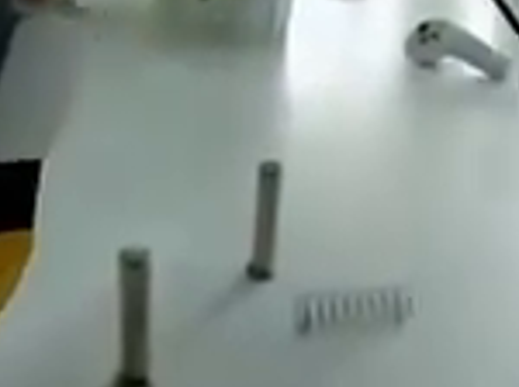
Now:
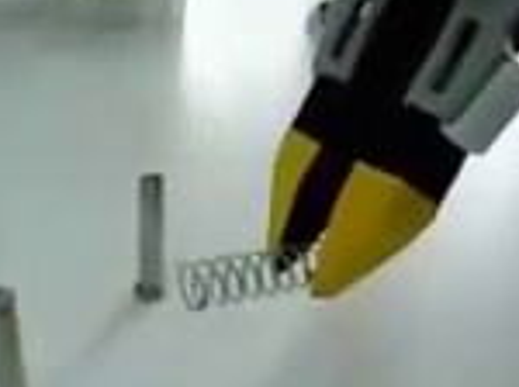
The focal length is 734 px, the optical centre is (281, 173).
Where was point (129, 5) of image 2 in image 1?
[235, 18]
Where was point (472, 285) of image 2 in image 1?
out of view
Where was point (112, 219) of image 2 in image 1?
[223, 209]
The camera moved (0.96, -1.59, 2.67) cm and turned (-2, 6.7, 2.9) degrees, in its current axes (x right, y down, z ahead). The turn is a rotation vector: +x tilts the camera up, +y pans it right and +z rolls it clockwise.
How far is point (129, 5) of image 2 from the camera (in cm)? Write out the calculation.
Same point in image 1: (235, 18)
Lens distortion: too large to triangulate
Depth ≈ 84.0 cm
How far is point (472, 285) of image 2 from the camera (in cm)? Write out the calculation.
Same point in image 1: out of view, so can't triangulate
Depth ≈ 36.6 cm
